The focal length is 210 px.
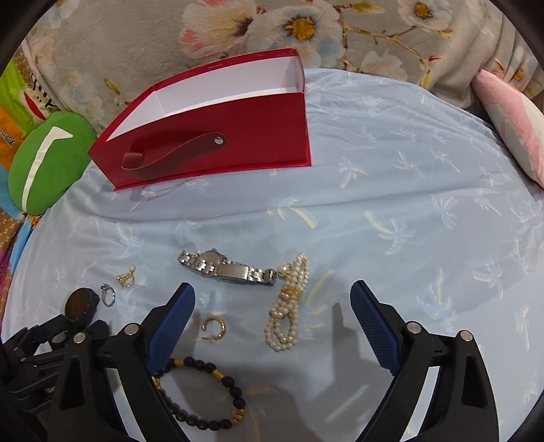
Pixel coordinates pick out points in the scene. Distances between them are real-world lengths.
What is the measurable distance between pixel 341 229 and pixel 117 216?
28.4 centimetres

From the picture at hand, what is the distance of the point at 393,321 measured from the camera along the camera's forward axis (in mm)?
70

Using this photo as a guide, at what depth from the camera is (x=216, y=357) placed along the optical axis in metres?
0.121

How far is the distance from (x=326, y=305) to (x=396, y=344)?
0.078 metres

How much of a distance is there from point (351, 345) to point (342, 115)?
342mm

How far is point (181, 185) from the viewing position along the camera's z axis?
0.249 m

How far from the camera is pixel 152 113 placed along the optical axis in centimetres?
36.0

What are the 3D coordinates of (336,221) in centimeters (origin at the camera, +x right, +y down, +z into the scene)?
(5.5, -0.6, 17.7)

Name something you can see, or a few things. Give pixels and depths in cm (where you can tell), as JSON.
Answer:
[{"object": "open red box", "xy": [218, 136], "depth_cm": 20.6}, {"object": "silver watch", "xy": [224, 267], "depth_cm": 15.8}, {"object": "black bead bracelet", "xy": [204, 394]}, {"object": "pearl bracelet", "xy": [289, 303]}, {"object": "pink pillow", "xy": [510, 119]}, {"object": "gold hoop earring", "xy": [214, 328]}]

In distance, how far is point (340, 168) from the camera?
228 mm

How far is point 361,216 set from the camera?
17.8 cm

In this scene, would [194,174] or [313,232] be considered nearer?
[313,232]

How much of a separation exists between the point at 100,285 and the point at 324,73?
514 mm

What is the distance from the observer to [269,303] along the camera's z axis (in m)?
0.143

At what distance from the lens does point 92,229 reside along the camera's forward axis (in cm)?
21.5

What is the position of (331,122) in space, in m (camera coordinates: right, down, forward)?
(0.093, -0.168, 0.298)

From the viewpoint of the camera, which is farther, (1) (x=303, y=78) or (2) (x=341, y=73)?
(2) (x=341, y=73)

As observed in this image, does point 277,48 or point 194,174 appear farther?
point 277,48
